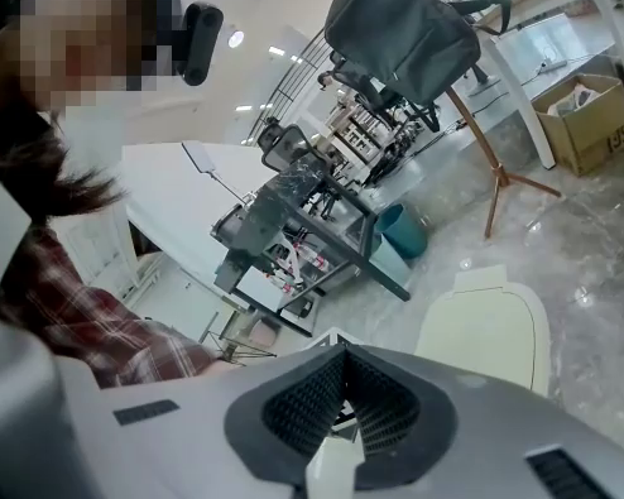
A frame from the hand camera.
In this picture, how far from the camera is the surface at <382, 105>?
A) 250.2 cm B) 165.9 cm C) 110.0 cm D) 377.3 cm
B
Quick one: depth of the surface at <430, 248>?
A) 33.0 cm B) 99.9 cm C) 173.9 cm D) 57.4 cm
B
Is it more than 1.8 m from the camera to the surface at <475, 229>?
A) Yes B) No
B
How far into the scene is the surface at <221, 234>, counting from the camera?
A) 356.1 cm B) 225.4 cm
B
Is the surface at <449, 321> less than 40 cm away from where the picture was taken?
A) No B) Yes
B
